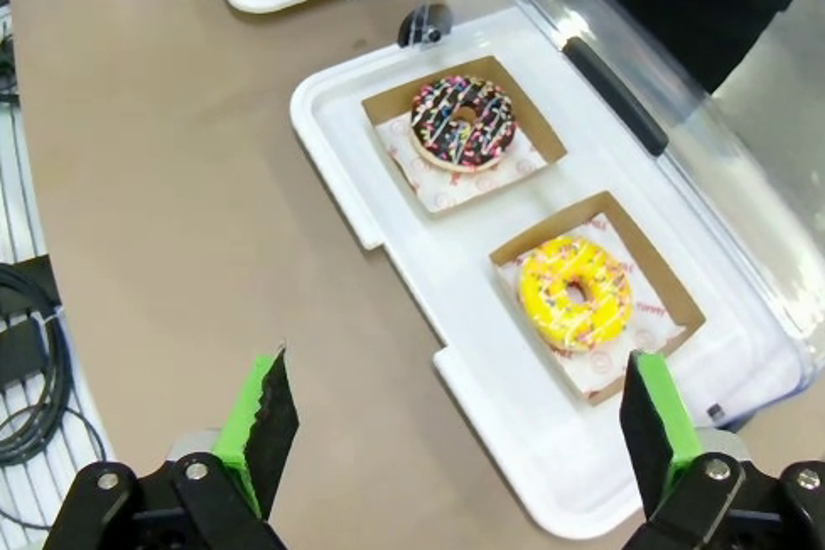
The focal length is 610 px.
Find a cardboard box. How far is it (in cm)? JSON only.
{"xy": [663, 302], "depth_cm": 49.0}
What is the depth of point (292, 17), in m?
0.618
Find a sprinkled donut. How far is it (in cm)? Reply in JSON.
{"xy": [461, 113], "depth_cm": 53.0}
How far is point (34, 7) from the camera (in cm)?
59.5
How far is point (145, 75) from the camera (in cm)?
56.1
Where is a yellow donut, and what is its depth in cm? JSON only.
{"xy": [566, 262], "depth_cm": 46.8}
